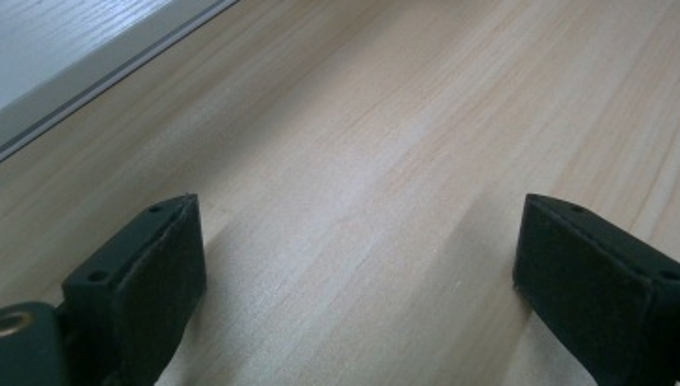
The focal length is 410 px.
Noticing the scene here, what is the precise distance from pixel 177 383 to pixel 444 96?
0.374 ft

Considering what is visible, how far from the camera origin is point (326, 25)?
0.495 feet

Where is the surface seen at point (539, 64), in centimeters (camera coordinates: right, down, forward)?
(7.0, -4.5, 14.5)

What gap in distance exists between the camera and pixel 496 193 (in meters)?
0.119

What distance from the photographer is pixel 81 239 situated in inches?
4.15

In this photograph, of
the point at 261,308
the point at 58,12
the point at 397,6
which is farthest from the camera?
the point at 397,6

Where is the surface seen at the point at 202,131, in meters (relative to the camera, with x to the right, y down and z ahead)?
(-0.043, -0.019, 0.125)

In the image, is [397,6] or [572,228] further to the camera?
[397,6]

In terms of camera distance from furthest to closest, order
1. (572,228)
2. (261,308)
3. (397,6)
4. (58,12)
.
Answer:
1. (397,6)
2. (58,12)
3. (261,308)
4. (572,228)

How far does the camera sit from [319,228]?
0.111 metres

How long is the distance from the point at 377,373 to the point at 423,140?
0.226 feet

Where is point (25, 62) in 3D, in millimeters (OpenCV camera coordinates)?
(-95, -40, 117)

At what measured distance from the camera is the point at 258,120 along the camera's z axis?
12.8cm

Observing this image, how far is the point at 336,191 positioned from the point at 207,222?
0.037 m

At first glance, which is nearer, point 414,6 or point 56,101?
point 56,101

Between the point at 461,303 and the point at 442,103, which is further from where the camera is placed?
the point at 442,103

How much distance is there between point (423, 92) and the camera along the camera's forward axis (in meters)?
0.137

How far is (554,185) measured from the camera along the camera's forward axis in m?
0.121

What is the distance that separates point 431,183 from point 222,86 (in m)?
0.075

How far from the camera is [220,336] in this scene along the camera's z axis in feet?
0.314

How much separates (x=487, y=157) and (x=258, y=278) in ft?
0.251

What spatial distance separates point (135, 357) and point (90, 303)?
0.012 m

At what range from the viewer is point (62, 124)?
4.85 inches
